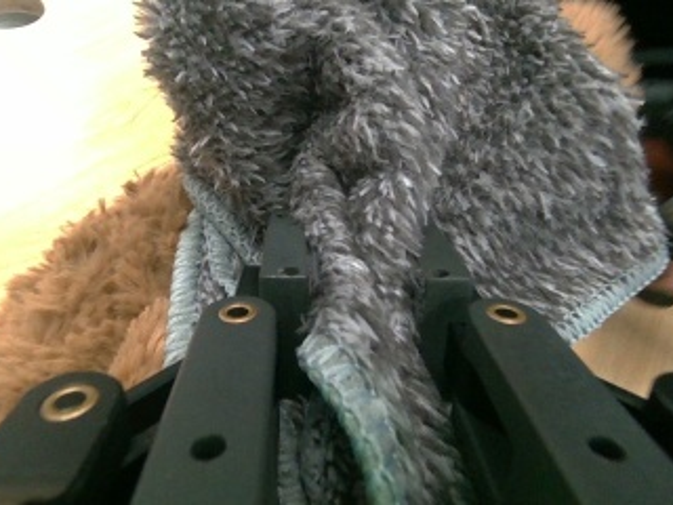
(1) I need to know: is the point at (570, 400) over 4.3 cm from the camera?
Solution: yes
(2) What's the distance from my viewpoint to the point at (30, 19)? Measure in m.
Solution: 0.316 m
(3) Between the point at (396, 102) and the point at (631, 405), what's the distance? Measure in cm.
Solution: 7.5 cm
